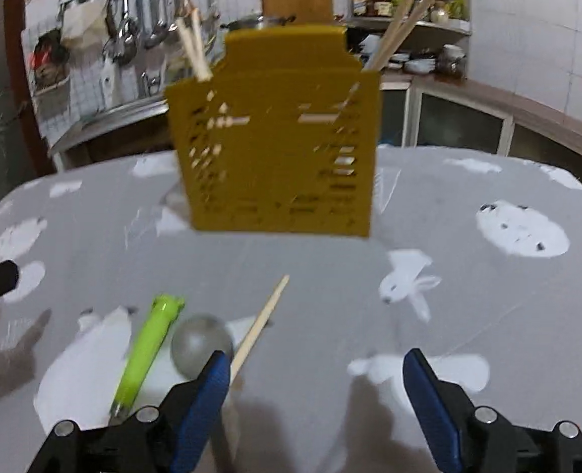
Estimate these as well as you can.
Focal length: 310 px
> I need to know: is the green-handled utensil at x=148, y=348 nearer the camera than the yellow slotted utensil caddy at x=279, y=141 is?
Yes.
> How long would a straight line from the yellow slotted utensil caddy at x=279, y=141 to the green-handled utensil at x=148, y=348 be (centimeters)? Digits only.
15.8
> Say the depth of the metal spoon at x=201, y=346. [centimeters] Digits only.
15.6
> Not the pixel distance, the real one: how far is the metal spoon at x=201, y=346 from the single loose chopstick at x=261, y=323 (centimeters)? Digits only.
3.9
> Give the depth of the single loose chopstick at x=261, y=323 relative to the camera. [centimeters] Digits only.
17.8
